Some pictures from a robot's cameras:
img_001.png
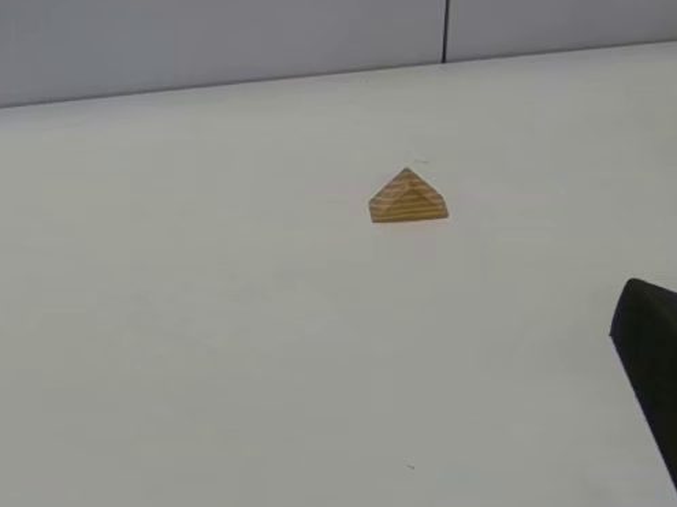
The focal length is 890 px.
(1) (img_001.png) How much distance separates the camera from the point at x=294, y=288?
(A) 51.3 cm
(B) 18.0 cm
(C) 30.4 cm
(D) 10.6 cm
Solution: (A) 51.3 cm
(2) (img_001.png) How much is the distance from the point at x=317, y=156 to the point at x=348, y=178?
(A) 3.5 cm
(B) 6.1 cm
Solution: (A) 3.5 cm
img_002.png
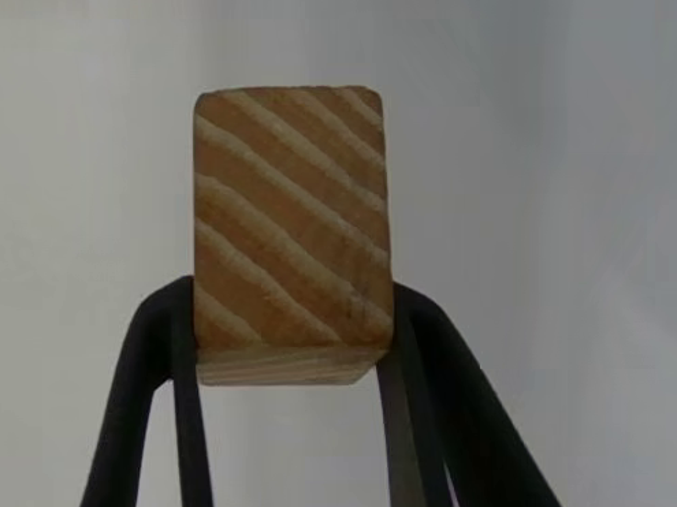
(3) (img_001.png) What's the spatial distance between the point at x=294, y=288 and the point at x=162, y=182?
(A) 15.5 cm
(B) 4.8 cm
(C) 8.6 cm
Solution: (A) 15.5 cm
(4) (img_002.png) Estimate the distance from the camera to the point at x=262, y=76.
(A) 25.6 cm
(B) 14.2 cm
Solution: (A) 25.6 cm
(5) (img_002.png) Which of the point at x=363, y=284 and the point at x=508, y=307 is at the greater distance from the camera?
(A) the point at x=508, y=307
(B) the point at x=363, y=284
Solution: (A) the point at x=508, y=307
